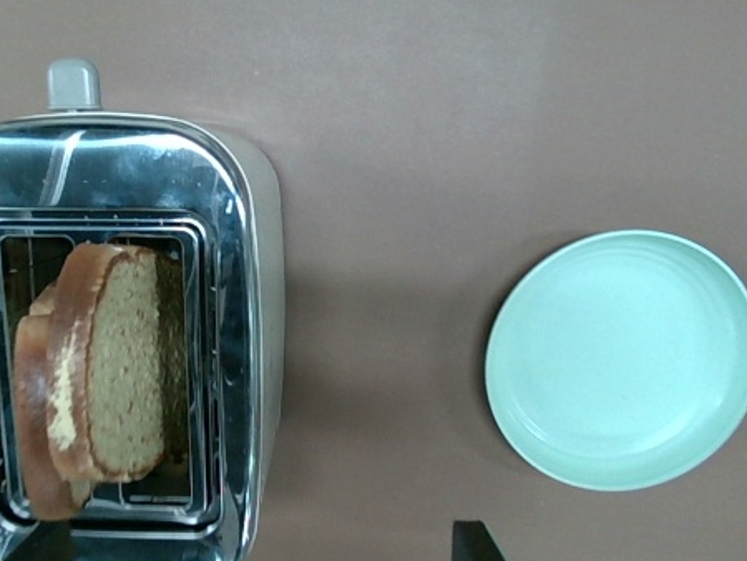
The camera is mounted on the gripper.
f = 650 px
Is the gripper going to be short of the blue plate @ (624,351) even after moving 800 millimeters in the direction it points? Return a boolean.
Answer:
False
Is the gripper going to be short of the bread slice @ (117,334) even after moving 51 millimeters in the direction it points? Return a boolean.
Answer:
True
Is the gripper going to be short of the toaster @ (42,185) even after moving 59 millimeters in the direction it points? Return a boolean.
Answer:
True
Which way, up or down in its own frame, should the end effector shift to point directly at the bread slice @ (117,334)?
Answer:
It's up.
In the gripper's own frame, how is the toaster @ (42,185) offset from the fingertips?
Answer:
Shift 11.1 centimeters to the left, 9.8 centimeters up and 14.0 centimeters forward.
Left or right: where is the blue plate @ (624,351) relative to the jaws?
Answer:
Pretty sure it's right.
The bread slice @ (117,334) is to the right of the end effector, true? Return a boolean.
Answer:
False
